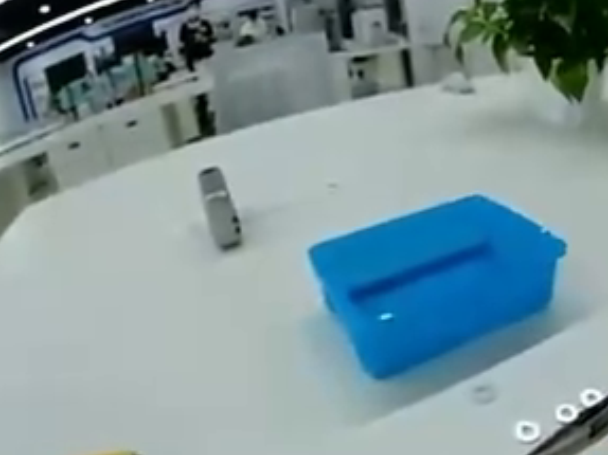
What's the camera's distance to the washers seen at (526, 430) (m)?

0.219 metres

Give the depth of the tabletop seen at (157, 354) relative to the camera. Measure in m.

0.370 metres

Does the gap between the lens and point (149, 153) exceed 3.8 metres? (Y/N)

N

